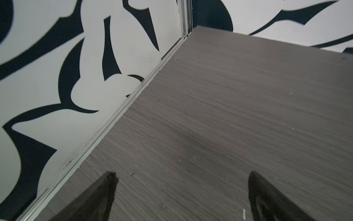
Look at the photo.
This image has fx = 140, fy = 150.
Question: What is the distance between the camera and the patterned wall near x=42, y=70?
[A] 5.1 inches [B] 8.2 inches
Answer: B

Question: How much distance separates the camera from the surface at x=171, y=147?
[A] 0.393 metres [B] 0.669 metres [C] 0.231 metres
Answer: C

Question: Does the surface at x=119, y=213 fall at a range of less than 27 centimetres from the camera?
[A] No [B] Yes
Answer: B

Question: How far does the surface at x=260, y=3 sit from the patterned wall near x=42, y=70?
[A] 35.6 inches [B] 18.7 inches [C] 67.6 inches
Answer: B

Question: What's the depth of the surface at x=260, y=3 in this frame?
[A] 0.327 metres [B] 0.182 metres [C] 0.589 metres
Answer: A

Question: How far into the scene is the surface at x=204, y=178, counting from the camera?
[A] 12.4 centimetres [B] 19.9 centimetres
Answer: B

